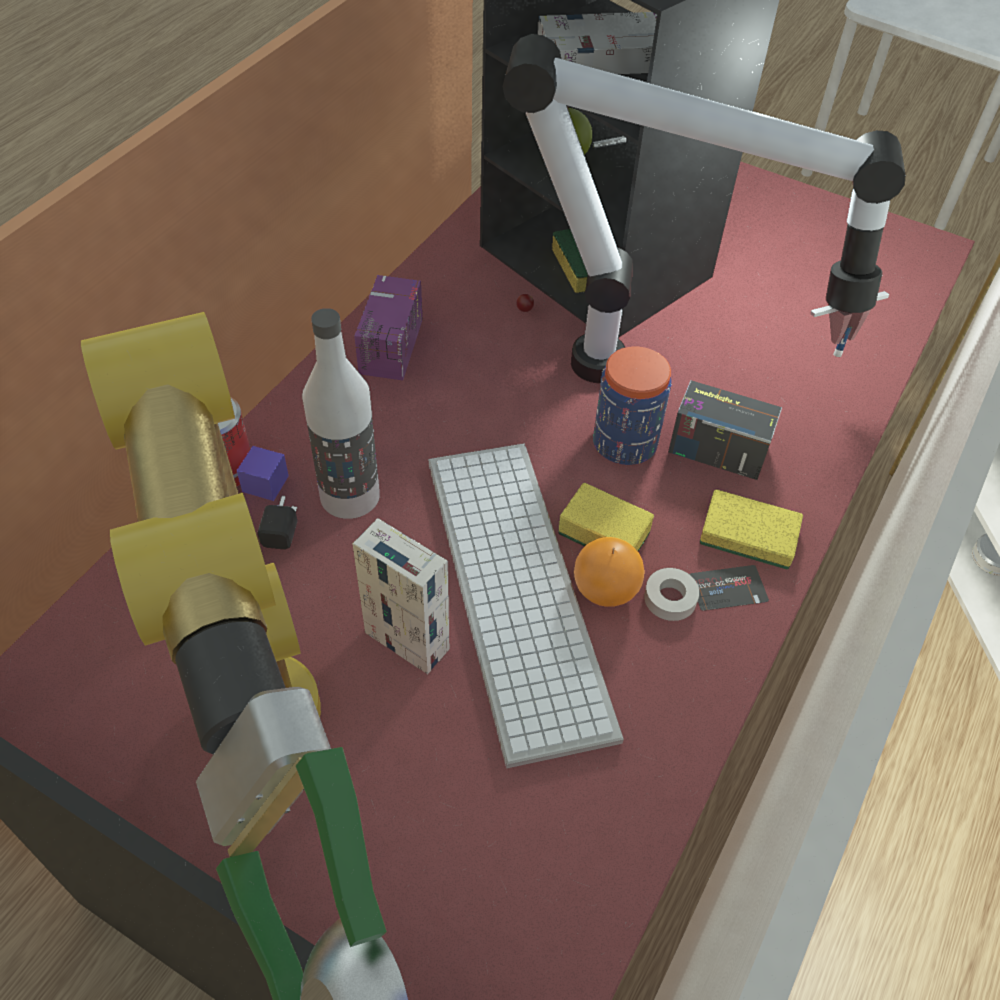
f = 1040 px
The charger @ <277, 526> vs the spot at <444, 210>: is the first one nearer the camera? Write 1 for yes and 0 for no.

1

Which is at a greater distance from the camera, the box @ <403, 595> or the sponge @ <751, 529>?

That would be the sponge.

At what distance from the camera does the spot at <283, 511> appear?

It's 127 cm away.

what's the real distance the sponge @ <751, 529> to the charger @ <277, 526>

approx 58 cm

